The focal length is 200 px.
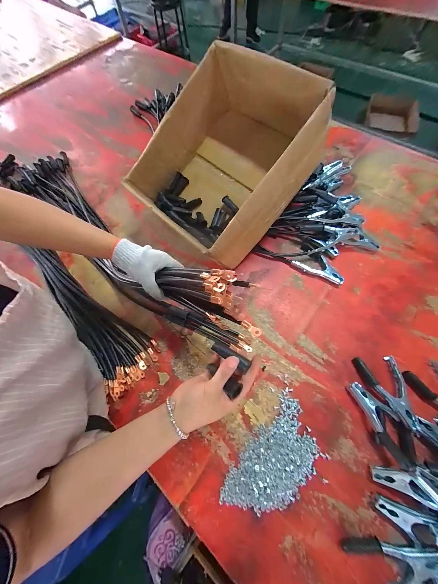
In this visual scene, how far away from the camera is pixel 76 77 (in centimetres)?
113.2

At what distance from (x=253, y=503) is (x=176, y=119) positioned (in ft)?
2.842

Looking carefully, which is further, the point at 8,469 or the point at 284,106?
the point at 284,106

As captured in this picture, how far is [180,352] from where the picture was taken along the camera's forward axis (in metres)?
0.502

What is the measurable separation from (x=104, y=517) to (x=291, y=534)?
897 millimetres

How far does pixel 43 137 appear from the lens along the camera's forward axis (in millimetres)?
877

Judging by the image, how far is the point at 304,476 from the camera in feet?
1.288

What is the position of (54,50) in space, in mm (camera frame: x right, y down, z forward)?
(-995, -1458, 1216)

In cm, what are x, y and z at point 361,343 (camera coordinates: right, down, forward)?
(34.4, 12.4, 48.5)

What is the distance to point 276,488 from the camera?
15.00 inches

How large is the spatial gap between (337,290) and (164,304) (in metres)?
0.462

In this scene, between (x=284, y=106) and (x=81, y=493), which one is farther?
(x=284, y=106)

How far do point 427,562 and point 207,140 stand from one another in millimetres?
1037

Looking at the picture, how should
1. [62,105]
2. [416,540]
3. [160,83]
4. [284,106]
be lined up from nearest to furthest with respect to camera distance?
1. [416,540]
2. [284,106]
3. [62,105]
4. [160,83]

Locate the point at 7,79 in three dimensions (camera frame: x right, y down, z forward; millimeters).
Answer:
(-1144, -1152, 1088)

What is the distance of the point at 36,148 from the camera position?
0.854m

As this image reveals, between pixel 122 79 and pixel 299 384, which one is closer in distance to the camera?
pixel 299 384

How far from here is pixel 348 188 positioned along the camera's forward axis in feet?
2.201

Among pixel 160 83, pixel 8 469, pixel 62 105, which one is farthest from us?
pixel 160 83

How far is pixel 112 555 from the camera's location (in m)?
0.969

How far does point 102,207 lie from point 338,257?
2.680ft

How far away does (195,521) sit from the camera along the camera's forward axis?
1.247 feet

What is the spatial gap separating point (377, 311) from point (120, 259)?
611 millimetres
